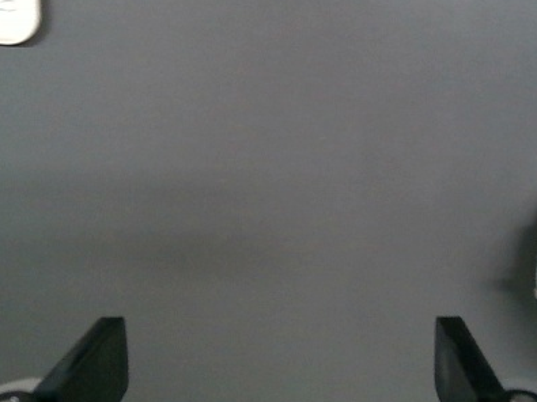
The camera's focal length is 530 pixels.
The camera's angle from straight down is 18°.
